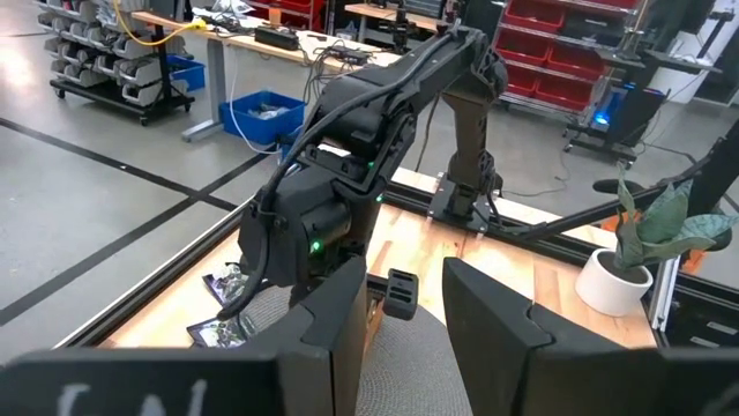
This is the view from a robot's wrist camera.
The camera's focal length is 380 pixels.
**Could you tell me how far apart the spot at pixel (73, 109) and the spot at pixel (340, 121) really are (metres)? Leave out the unit.**
3.48

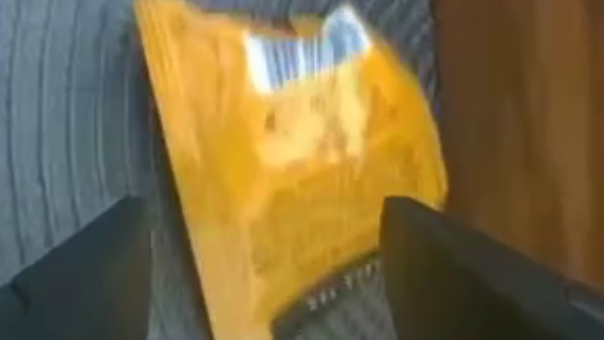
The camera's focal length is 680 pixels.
**Could you tell me how far apart the spot at pixel (500, 57) and the spot at pixel (558, 252) really are (metres)? Leave out the unit.**
0.04

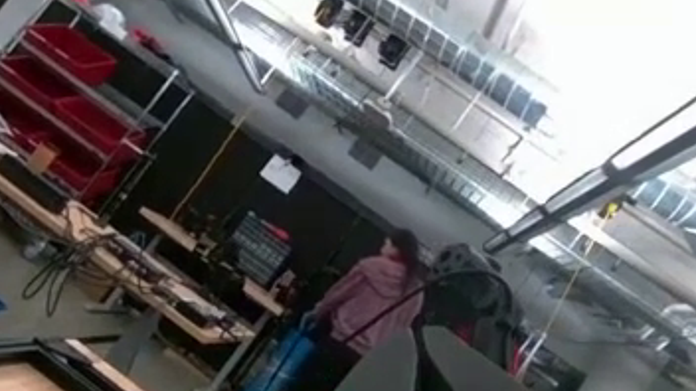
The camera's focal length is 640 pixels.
**Could you tell me how far apart the spot at pixel (18, 334) and the spot at pixel (663, 285) really are (metres)? Leave out the unit.**
3.99

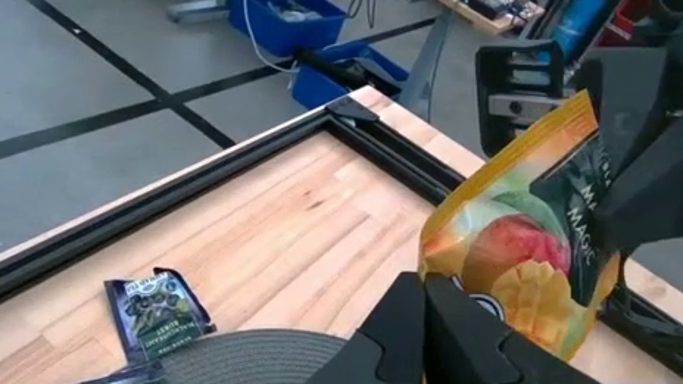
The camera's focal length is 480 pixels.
**Could you tell me how far apart the spot at pixel (511, 247) and the spot at pixel (377, 0) really are (metres)? Leave out the unit.**
3.95

